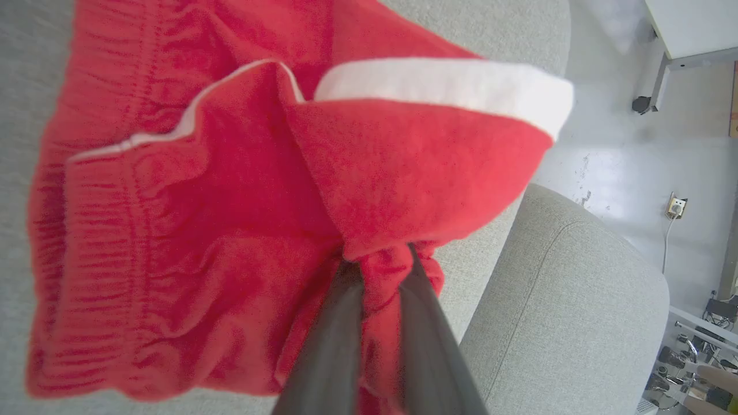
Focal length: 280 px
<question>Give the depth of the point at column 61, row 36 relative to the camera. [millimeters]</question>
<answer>90 millimeters</answer>
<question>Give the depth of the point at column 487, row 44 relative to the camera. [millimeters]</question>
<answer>195 millimeters</answer>
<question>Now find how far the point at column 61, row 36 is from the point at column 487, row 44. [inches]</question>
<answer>8.7 inches</answer>
